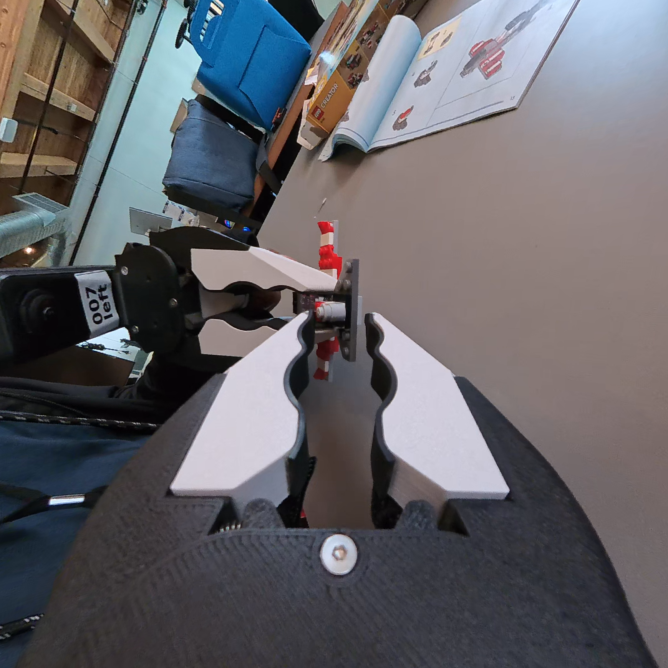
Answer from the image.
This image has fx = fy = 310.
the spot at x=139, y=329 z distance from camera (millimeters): 220
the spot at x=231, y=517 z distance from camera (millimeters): 63
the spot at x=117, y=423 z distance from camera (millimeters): 276
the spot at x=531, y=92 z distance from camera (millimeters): 193
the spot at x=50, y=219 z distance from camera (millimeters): 4657
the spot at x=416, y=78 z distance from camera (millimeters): 322
